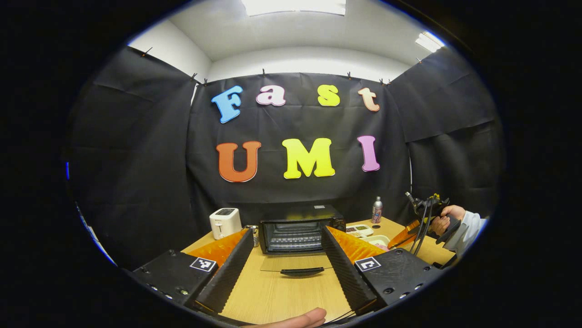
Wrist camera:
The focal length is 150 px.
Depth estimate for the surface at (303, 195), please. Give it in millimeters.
882 millimeters
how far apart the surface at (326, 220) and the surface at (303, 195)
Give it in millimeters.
411 millimeters
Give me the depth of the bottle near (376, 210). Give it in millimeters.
669 millimeters
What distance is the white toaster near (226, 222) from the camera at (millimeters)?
579 millimeters
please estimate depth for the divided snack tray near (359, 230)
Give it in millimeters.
612 millimeters
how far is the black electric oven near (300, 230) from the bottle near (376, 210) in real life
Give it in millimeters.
436 millimeters
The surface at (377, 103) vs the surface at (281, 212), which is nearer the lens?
the surface at (281, 212)
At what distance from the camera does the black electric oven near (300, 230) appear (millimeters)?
656 millimeters
